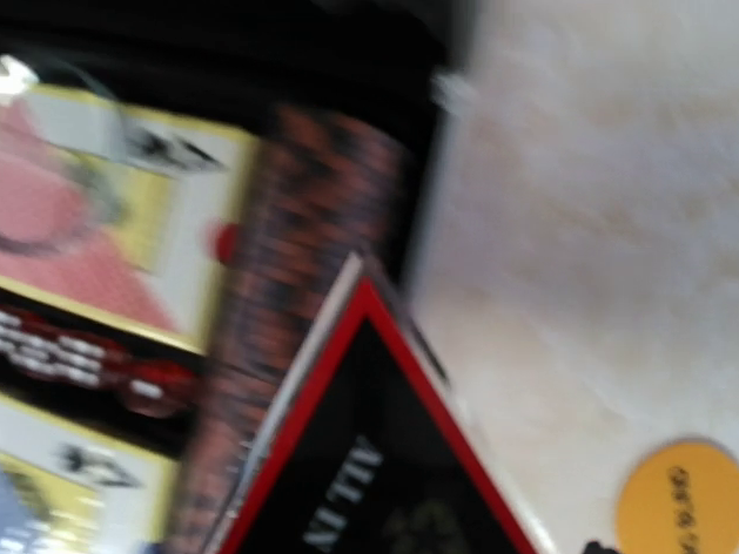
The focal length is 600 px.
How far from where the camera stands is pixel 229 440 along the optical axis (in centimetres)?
14.7

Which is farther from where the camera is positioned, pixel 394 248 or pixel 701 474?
pixel 701 474

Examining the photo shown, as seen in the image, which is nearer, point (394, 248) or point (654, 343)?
point (394, 248)

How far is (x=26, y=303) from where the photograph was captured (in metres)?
0.176

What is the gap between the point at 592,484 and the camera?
0.183 metres

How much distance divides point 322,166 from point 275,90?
28 millimetres

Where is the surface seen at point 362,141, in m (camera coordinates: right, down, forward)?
(-0.002, -0.035, 0.151)

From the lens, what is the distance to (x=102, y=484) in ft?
0.542

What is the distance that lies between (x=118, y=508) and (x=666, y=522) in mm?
175

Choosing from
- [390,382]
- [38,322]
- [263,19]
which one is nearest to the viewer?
[390,382]

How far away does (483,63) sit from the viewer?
19.4 centimetres

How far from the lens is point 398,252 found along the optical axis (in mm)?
155

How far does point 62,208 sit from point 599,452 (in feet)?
0.603

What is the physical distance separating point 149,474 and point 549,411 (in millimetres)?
125

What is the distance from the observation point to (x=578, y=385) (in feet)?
0.609

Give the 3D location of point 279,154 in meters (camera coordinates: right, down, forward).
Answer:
(-0.024, -0.032, 0.155)

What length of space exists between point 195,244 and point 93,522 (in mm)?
91

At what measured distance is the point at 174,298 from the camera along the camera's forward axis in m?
0.167

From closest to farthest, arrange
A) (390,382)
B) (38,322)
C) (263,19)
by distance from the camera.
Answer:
(390,382), (263,19), (38,322)

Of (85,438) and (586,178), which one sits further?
(586,178)

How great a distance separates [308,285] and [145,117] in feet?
0.247

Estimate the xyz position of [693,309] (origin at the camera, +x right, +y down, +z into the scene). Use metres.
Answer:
(0.108, 0.011, 0.185)

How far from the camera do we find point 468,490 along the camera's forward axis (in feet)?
0.275
